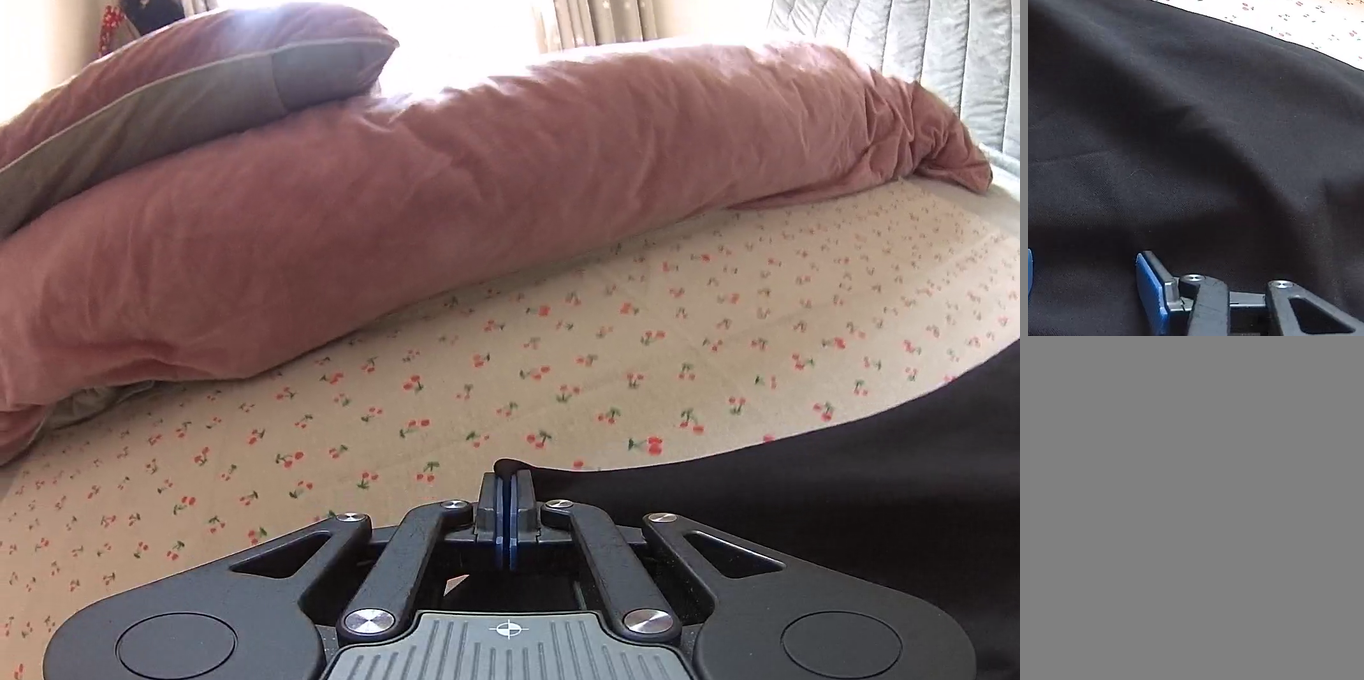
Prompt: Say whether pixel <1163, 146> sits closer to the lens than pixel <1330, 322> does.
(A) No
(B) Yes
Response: (A) No

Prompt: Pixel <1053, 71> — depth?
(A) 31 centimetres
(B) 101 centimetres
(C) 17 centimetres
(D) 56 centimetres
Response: (C) 17 centimetres

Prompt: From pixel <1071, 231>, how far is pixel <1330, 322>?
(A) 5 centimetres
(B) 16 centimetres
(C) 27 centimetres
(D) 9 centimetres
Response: (D) 9 centimetres

